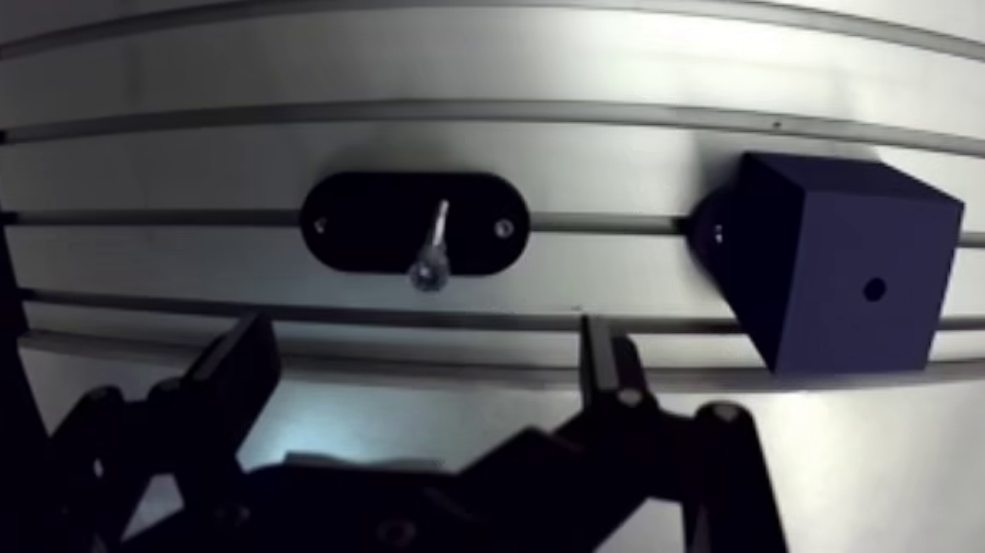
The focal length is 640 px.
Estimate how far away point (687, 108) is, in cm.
26.6
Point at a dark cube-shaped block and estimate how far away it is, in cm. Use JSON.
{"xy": [824, 236], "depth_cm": 21.1}
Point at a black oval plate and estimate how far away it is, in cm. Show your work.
Location: (368, 212)
Edges: (300, 221), (528, 225)
Size in the image = sqrt((528 - 300)^2 + (225 - 221)^2) = 228 px
Physical size ≈ 10.3 cm
Distance = focal length * physical size / size in the image = 640 * 10.3 / 228 = 28.9 cm
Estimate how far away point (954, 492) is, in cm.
33.3
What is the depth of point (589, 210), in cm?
28.1
